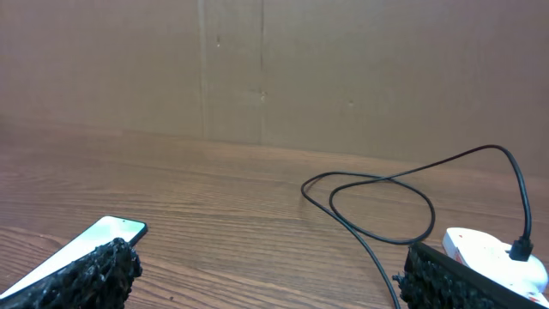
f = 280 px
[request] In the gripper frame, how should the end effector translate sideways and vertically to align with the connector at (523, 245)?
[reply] Right: 24.0cm, then down: 11.9cm
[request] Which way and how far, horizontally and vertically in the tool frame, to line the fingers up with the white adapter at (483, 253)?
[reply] Right: 21.4cm, then down: 13.7cm
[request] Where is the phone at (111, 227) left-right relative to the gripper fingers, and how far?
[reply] Left: 22.2cm
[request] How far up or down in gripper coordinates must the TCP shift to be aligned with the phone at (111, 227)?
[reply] Down: 18.0cm
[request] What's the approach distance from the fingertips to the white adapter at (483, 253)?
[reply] 14.1cm
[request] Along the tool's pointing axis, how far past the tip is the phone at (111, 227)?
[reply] 22.9cm
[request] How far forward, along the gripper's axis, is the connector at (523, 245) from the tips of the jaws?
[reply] 13.3cm
